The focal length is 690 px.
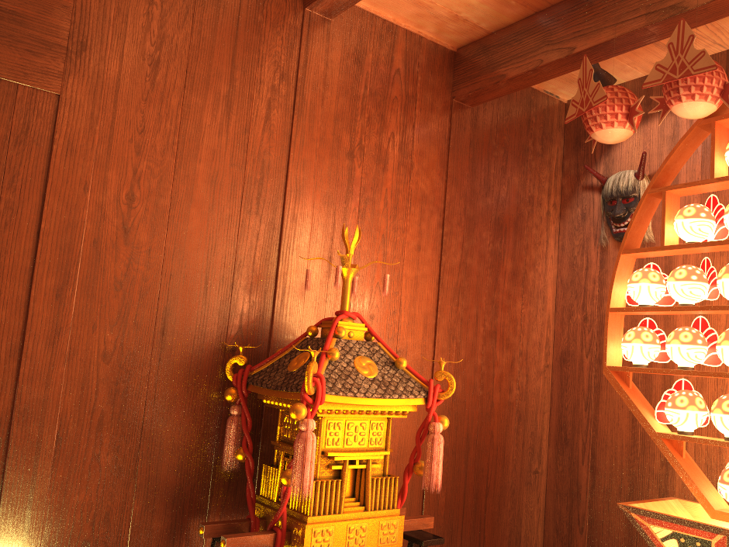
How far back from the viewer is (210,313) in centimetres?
249

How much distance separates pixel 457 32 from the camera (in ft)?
10.1

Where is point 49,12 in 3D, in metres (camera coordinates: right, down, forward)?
(-0.98, -0.82, 2.25)

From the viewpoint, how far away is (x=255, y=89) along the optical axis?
2642 mm

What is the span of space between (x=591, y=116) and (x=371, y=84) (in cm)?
99

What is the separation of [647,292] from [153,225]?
69.1 inches

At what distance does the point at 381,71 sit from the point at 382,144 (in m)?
0.32

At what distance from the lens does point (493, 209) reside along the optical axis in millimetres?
3328

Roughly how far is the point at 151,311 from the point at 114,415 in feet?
1.16

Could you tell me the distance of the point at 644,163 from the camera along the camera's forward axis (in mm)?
3127

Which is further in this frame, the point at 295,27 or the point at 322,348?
the point at 295,27

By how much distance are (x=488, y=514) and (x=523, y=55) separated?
209 cm

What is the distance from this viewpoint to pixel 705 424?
7.63 feet

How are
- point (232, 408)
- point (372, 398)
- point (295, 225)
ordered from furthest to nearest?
point (295, 225)
point (232, 408)
point (372, 398)

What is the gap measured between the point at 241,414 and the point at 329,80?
1374 mm

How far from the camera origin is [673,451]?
2.26m

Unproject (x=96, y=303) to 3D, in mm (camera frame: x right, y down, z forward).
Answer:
(-855, 97, 2282)

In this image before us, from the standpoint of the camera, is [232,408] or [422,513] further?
[422,513]

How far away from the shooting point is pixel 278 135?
269 centimetres

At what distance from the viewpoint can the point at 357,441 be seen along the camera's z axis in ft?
7.48

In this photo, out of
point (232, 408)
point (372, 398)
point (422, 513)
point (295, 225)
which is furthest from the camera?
point (422, 513)

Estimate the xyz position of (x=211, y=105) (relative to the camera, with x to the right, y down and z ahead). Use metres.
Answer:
(-0.55, -0.60, 2.54)
